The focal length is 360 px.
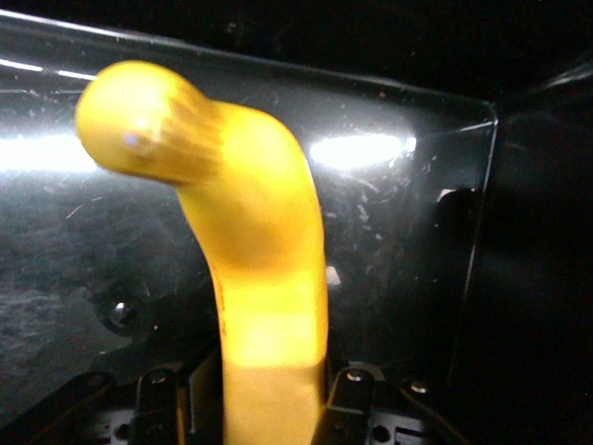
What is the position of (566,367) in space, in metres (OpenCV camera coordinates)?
(0.093, 0.049, 0.124)

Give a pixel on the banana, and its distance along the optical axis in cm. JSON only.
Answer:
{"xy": [264, 278], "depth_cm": 11.1}

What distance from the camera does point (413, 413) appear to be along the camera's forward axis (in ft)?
0.335

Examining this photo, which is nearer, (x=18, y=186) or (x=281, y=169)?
(x=281, y=169)

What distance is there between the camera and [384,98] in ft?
0.489

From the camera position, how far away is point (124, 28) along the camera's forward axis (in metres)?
0.132

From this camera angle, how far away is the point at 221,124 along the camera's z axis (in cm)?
9.2

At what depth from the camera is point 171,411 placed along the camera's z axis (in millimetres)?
93

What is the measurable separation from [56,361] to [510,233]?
19.2cm

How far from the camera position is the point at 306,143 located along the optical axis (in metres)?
0.147

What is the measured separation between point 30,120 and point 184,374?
10.9 cm

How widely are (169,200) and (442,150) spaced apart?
0.383 ft

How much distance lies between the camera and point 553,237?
131 mm

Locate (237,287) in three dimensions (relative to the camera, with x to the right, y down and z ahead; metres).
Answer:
(-0.019, 0.019, 0.112)

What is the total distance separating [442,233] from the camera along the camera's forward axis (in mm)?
159

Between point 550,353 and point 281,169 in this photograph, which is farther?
point 550,353

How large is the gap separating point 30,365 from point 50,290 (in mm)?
32

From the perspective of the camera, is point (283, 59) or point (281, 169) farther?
point (283, 59)
